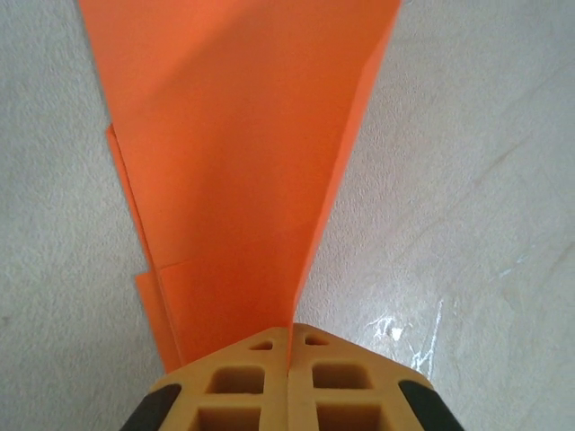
The photo places the surface at 456,409 at a depth of 109 mm.
The distance from the camera to the surface at 428,74 comes out to 129 mm.
The camera sees the surface at 95,381 at a depth of 84 mm.
Along the camera's viewing axis, the surface at 84,184 is 90 mm out.
Measured from the camera, the surface at 225,183 is 101 mm away.
The distance between the lens and the surface at 153,15 is 102 mm.
From the surface at 225,183 to the surface at 325,196 it is 31 mm.
The range from the camera to the surface at 325,196 is 109 mm.
